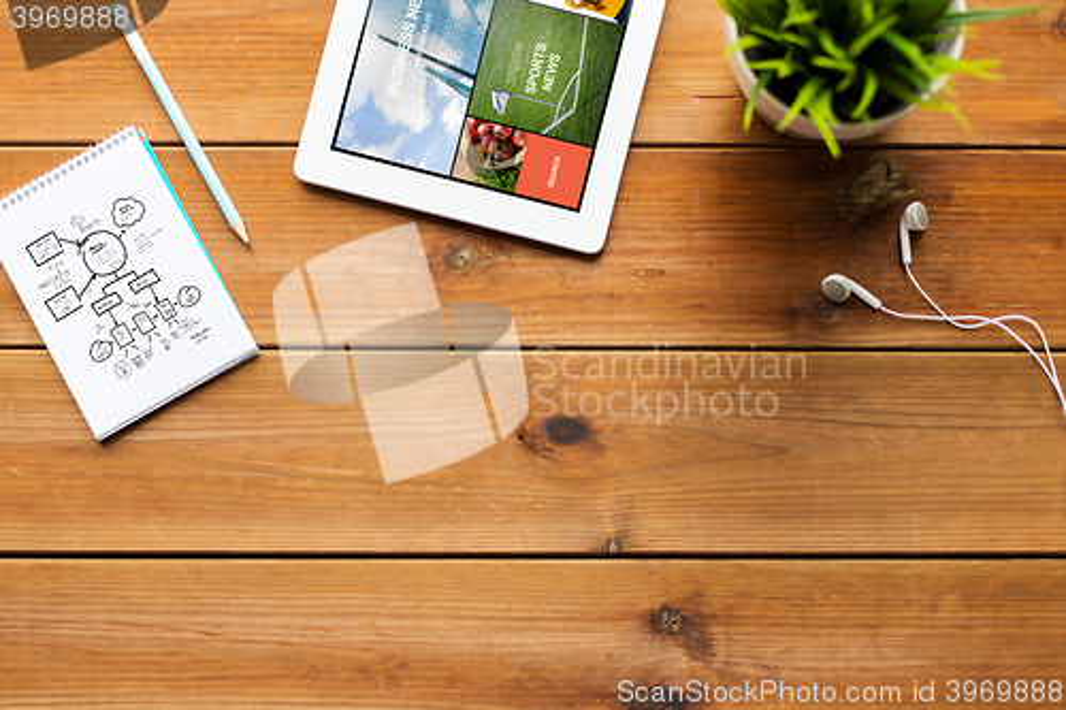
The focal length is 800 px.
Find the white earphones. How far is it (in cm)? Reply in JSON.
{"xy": [909, 227], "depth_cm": 47.0}
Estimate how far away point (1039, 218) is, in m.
0.481
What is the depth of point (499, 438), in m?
0.480
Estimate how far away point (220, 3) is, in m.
0.489
